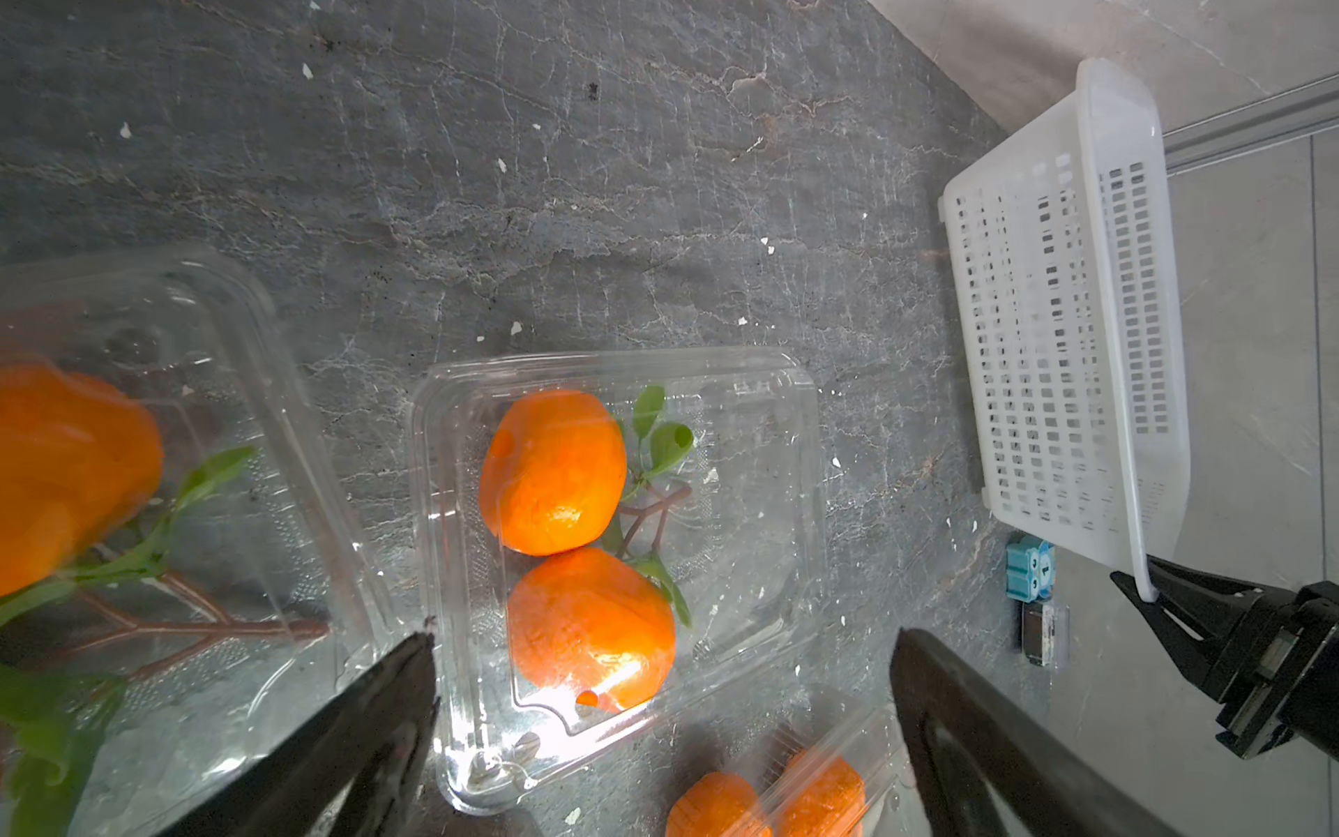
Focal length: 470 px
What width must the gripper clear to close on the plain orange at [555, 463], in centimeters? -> 5
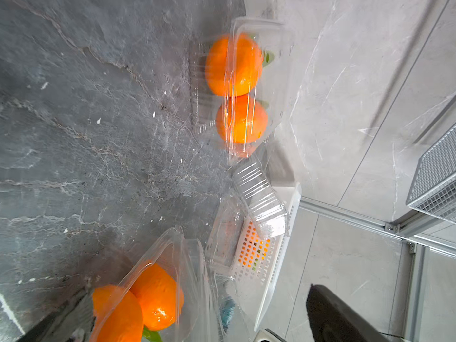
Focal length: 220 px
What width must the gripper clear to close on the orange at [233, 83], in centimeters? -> 6
